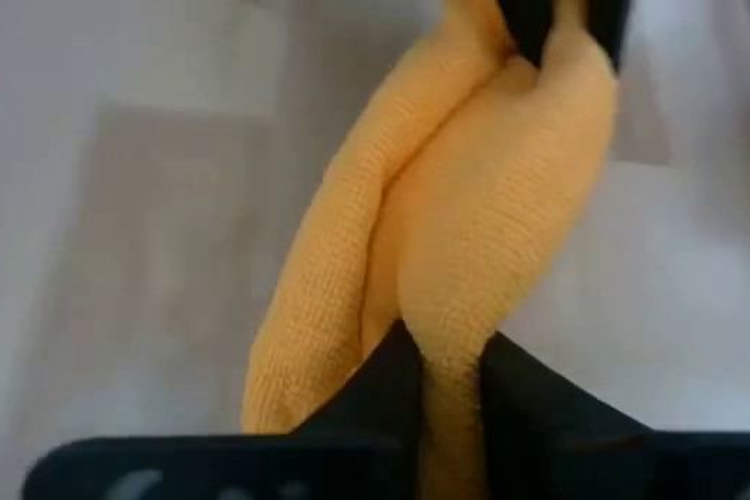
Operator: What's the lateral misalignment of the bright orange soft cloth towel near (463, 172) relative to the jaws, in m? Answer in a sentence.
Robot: With respect to the gripper tips, the lateral displacement of the bright orange soft cloth towel near (463, 172) is 0.004 m to the right.
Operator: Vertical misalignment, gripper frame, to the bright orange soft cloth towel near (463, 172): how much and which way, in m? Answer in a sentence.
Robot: In end-effector coordinates, the vertical delta from the gripper's pointing axis to the bright orange soft cloth towel near (463, 172) is 0.040 m up.
